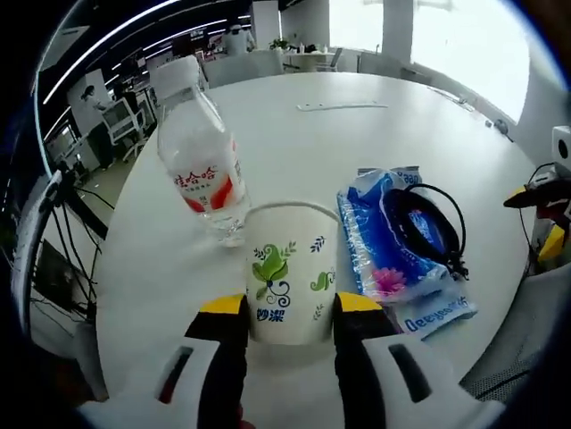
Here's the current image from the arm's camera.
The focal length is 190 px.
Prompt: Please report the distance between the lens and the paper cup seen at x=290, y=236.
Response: About 3.9 inches

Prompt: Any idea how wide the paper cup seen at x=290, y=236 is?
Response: About 2.0 inches

